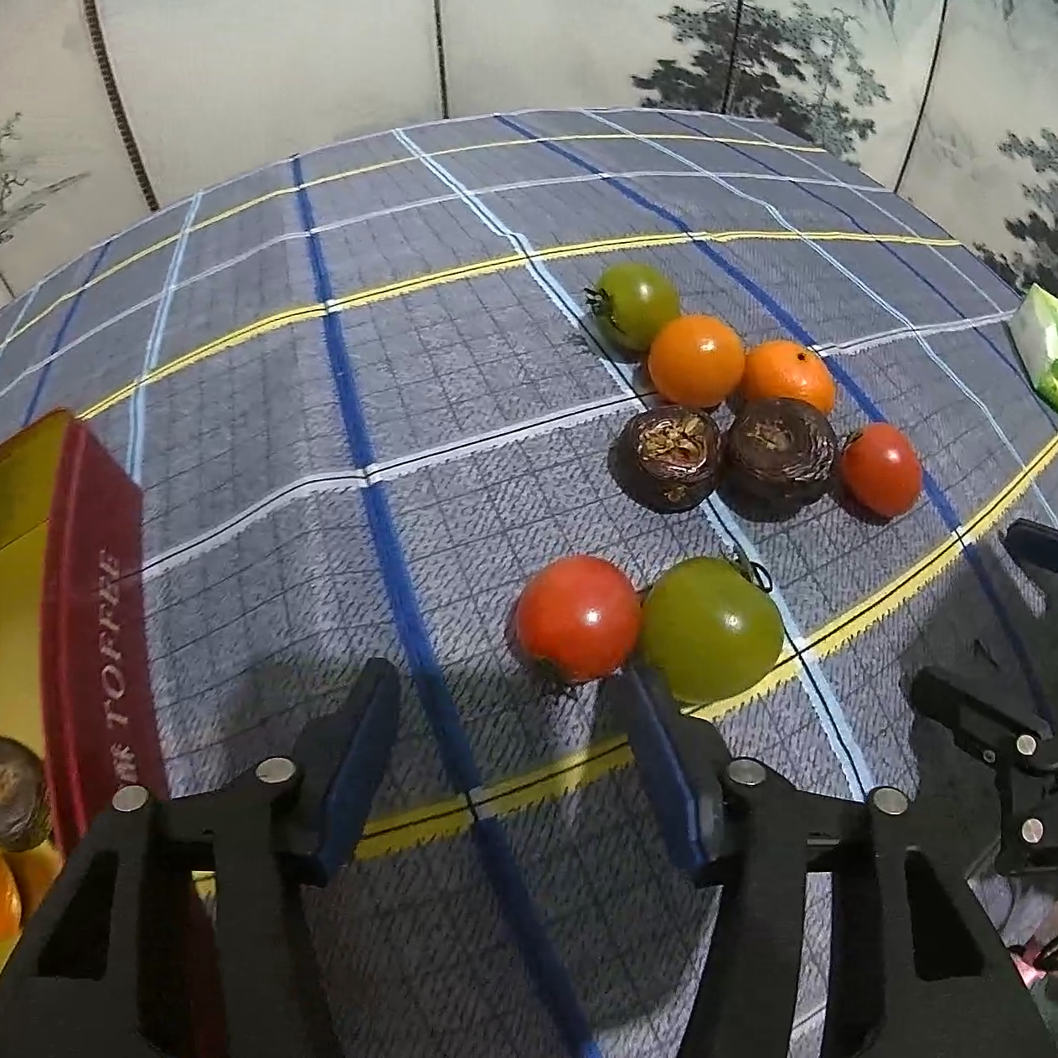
With sorted(objs, key=lambda o: o.x), would the orange fruit near (695, 363) appear before or after a detection at the image's centre column?
Answer:
after
If the orange fruit near (695, 363) were slid sideways to the farther side edge of the photo, which edge would it reach, left or right?
Answer:
left
Which piece, left or right, would the red tomato near (579, 613) land in if the picture were sliced top to bottom at a point between the dark brown fruit near (779, 443) and the red tomato near (579, 613)?
Answer:
left
Would a person facing the camera need to reach to their right to get the dark brown fruit near (779, 443)?
Answer:
no
